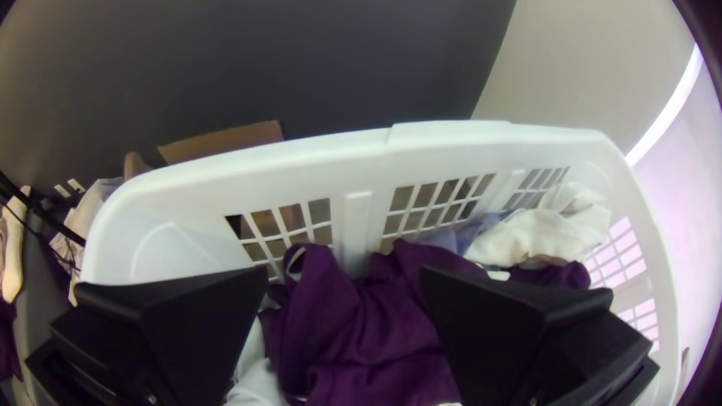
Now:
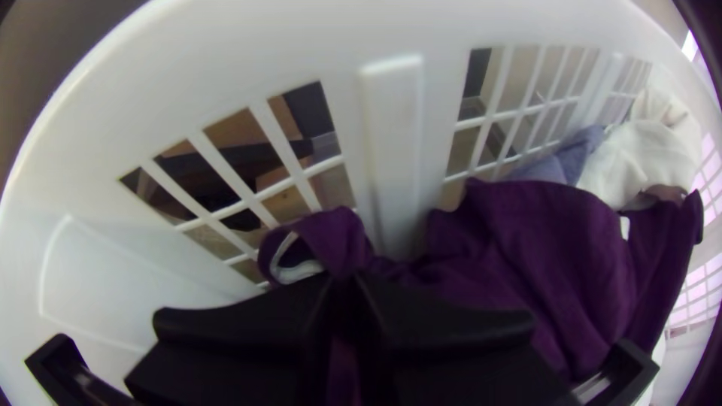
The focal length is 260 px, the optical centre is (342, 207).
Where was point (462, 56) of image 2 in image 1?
[391, 190]
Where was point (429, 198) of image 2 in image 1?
[372, 245]
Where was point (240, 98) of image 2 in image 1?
[296, 198]
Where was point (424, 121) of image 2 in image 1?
[368, 213]
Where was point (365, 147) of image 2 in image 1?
[340, 220]
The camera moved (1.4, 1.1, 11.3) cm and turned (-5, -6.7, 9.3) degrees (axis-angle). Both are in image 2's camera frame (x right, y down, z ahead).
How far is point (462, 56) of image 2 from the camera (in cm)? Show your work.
Match in image 1: (391, 190)
Lens distortion: too large to triangulate
Estimated depth ~ 6.3 cm
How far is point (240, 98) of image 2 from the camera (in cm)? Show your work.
Match in image 1: (296, 198)
Lens distortion: too large to triangulate
Estimated depth ~ 6.0 cm
